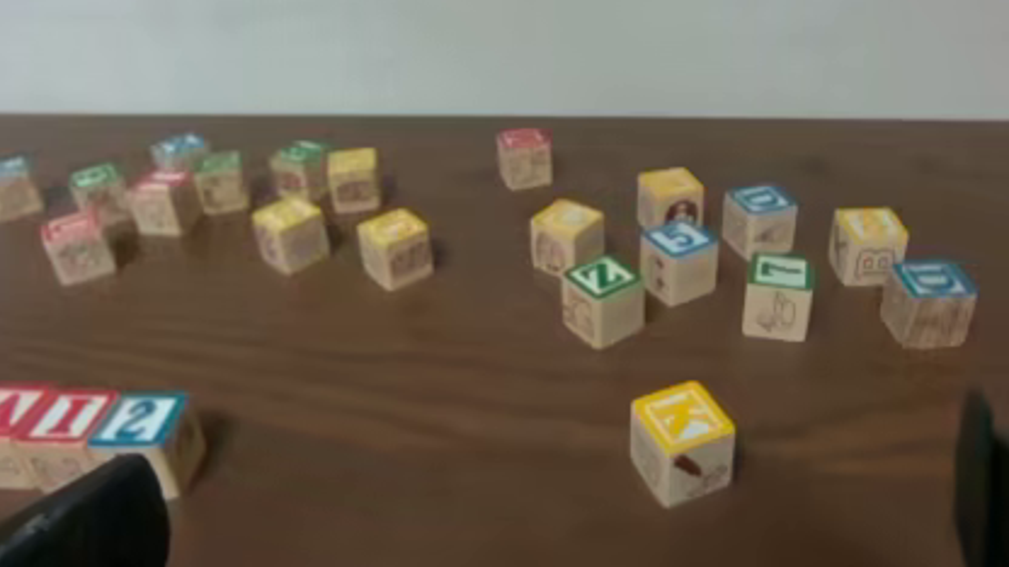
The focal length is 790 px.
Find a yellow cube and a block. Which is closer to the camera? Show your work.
Yellow cube: pixel (668, 187), depth ≈ 45.6 cm
Block: pixel (680, 425), depth ≈ 29.5 cm
Compare the depths: 29.5 < 45.6
Answer: block
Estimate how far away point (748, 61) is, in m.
0.586
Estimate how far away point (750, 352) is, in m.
0.373
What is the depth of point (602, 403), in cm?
34.9
